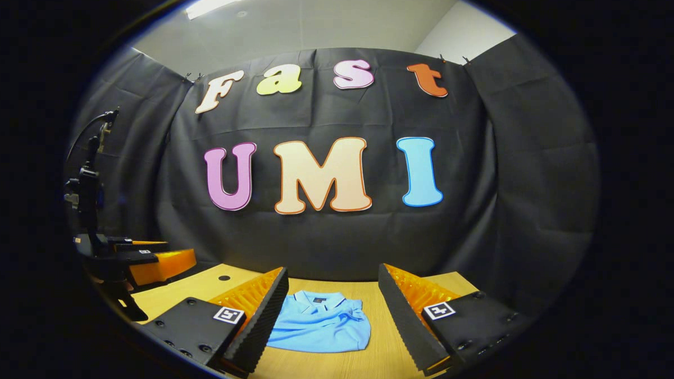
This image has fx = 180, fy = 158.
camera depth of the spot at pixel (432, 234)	608 millimeters.
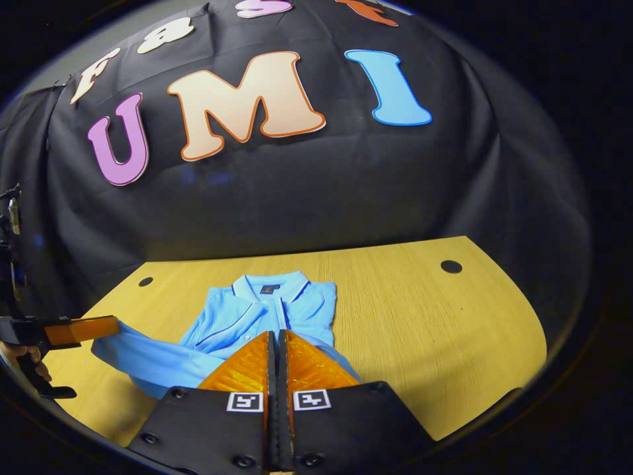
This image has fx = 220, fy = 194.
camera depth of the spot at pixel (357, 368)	238 millimeters.
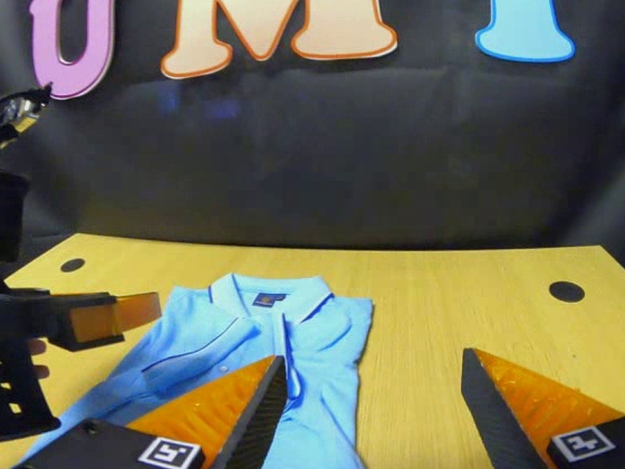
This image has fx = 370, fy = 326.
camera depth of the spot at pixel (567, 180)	471 millimeters.
